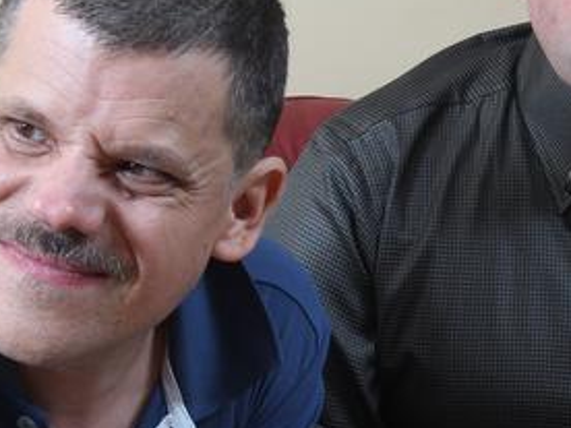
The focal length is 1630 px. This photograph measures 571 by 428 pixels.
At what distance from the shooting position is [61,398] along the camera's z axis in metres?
1.15

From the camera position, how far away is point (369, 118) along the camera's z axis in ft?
5.14

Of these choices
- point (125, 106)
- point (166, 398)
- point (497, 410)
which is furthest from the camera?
point (497, 410)

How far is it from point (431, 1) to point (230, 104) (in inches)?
55.5

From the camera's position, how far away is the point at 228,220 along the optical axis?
1143 millimetres

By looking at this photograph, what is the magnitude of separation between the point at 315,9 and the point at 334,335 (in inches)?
36.1

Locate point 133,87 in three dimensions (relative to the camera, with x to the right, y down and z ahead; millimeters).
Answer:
(-93, -77, 1015)

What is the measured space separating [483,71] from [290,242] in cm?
28

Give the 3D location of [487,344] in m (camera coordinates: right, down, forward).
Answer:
(0.18, 0.12, 1.49)

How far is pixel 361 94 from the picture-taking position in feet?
7.79

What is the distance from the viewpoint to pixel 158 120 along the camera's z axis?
3.36 ft

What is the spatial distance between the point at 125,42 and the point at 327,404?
56 cm

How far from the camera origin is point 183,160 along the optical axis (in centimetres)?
105

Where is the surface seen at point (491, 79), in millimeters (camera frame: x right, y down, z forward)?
(202, -132, 1603)

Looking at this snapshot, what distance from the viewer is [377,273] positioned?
1508 millimetres

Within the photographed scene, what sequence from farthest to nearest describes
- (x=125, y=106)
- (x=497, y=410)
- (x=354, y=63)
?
(x=354, y=63) → (x=497, y=410) → (x=125, y=106)

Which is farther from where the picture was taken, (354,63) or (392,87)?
(354,63)

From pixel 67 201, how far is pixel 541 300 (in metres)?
0.62

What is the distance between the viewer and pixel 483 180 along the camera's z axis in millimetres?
1535

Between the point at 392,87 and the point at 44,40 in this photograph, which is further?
the point at 392,87

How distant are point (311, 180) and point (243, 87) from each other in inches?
18.0

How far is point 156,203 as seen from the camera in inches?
41.4

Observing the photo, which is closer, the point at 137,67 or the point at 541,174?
the point at 137,67
